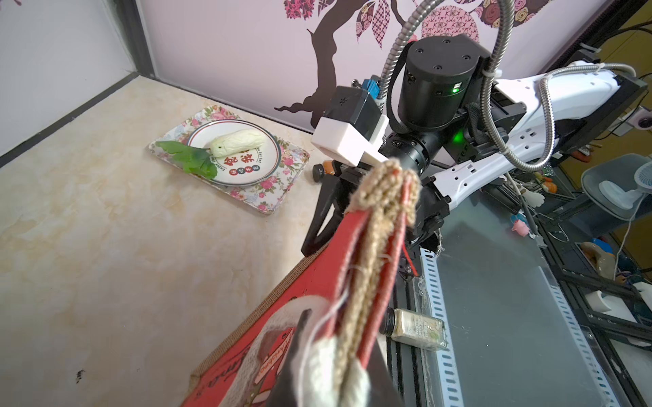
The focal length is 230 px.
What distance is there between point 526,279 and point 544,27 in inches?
22.34

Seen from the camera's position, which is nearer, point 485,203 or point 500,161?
point 500,161

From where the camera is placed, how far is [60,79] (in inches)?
18.62

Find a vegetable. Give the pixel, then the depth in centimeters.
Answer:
(240, 142), 50.8 centimeters

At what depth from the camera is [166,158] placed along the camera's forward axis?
0.465 m

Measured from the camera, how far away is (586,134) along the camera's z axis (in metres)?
0.340

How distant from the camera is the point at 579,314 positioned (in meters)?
0.565

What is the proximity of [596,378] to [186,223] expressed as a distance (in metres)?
0.885

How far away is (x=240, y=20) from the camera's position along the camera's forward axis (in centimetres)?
56.2

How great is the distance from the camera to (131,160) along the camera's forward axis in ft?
1.508

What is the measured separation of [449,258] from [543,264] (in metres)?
0.329

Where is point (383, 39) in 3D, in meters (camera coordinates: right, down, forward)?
(0.134, -0.357, 0.558)

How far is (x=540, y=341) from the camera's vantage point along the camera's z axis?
0.494 metres

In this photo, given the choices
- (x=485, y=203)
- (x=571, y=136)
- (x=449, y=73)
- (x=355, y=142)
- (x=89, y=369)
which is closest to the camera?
(x=355, y=142)

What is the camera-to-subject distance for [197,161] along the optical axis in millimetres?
454

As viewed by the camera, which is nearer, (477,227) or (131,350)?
(131,350)

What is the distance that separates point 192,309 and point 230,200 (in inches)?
7.78

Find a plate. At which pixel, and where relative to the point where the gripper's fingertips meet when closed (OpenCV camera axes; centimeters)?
[263,168], offset (-15.1, -10.9, 43.7)

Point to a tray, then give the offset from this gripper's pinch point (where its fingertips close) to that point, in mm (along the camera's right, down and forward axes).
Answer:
(285, 183), offset (-101, -75, 438)

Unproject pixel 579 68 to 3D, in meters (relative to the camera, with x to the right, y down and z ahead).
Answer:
(0.342, -0.162, 0.309)
